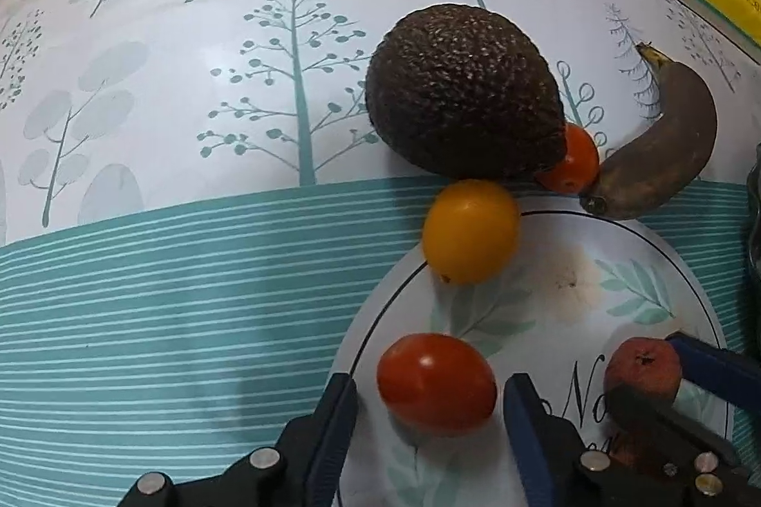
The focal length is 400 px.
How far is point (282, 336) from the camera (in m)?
0.12
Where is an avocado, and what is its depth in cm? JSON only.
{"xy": [461, 94], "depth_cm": 10.0}
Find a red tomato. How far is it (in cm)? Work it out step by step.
Location: (436, 384)
Edges: (377, 384), (496, 384)
Span in the image = 496 - 377 = 119 px
Physical span ≈ 3.4 cm
Distance = focal length × physical span / span in the image = 400 × 3.4 / 119 = 11.4 cm
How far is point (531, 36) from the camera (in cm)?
17.9
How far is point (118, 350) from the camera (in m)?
0.11
